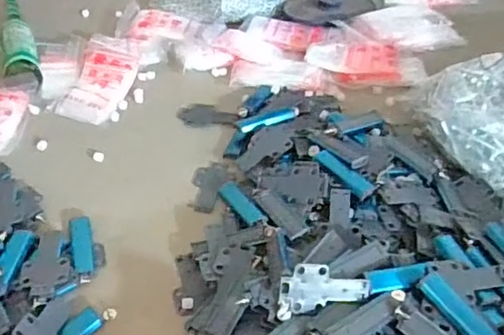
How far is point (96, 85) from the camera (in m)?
0.75
